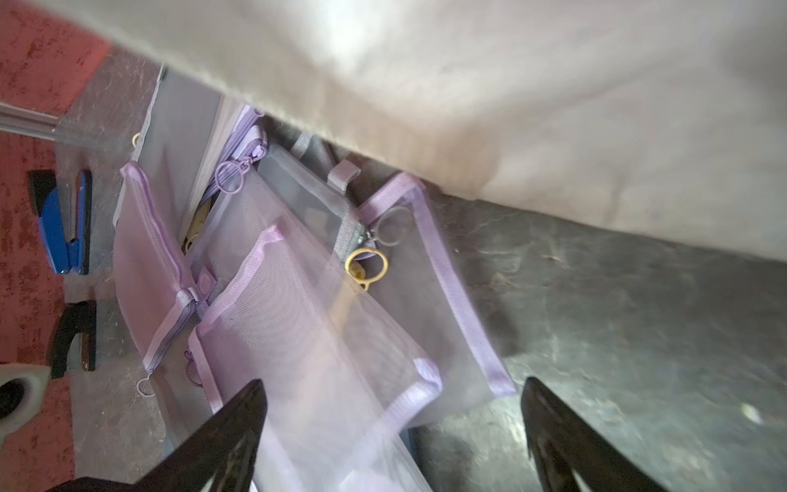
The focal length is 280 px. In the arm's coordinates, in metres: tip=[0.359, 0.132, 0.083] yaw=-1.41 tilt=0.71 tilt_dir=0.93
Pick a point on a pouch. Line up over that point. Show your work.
Pouch: pixel (315, 341)
Where the gripper would land: (447, 347)
Gap right in the picture ≈ -0.079 m
Gap up in the picture ≈ -0.006 m (measured in the arm's xy plane; from this camera angle, the point appears above the landing spot)
Picture right, in the arm's axes = (cos(yaw), sin(yaw)) = (cos(-1.41), sin(-1.41)) = (0.160, -0.987)
Picture up, in the arm's axes = (-sin(yaw), cos(yaw)) = (0.987, 0.160)
Move = gap right × picture right + gap up × picture up = -0.079 × (0.160, -0.987) + (-0.006) × (0.987, 0.160) = (-0.019, 0.077) m
New position = tip + move = (0.359, 0.132) + (-0.019, 0.077) = (0.340, 0.209) m
Distance to move = √((-0.019)² + 0.077²) = 0.079 m
Lined up already (within 0.02 m)? 0.079 ≥ 0.02, so no
